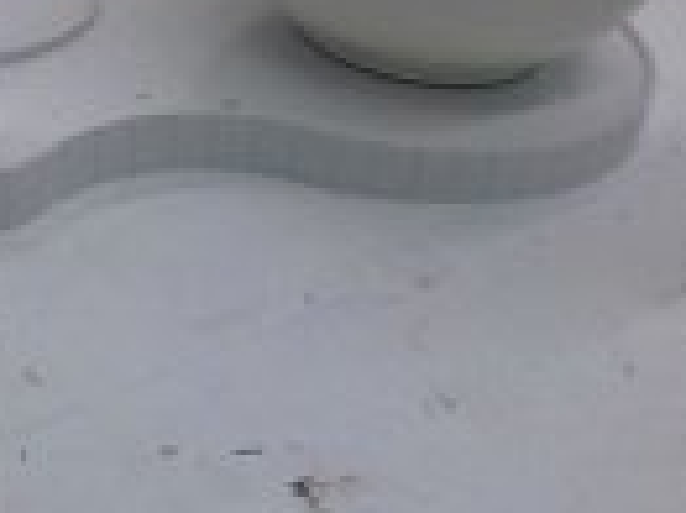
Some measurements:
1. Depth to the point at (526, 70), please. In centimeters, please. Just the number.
32.2
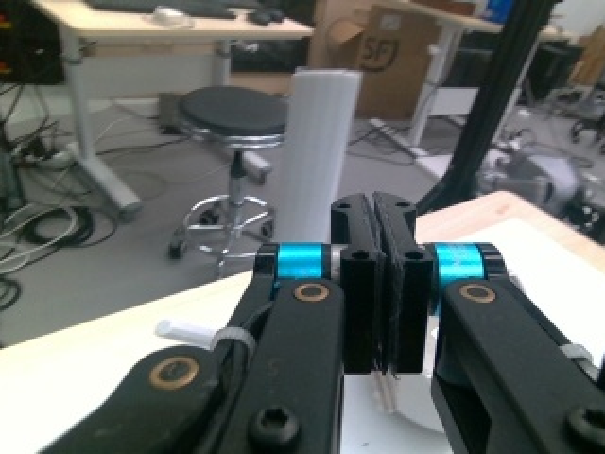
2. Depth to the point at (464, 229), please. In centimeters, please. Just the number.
56.8
